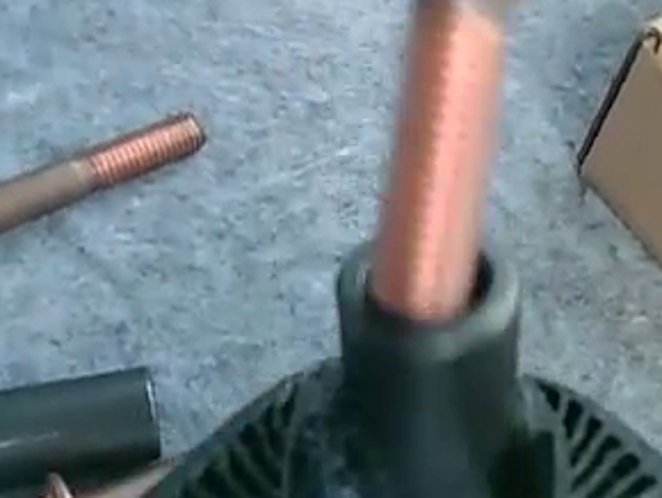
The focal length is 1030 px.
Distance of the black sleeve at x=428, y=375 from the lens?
10 centimetres
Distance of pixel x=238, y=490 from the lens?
10 centimetres
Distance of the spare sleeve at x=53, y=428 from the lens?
19 centimetres
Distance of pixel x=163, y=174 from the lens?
24 centimetres
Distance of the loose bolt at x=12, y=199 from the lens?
22 centimetres
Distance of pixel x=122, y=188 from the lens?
24 centimetres
